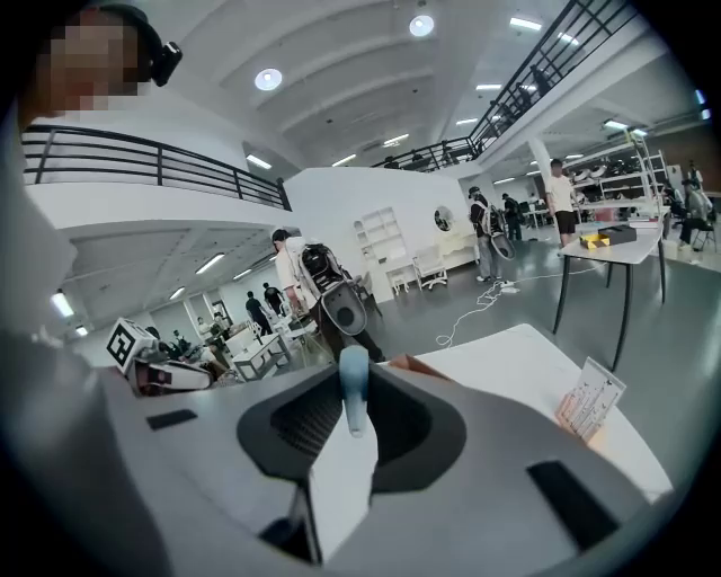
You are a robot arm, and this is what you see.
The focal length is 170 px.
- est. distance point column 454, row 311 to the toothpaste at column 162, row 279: Toothpaste not found
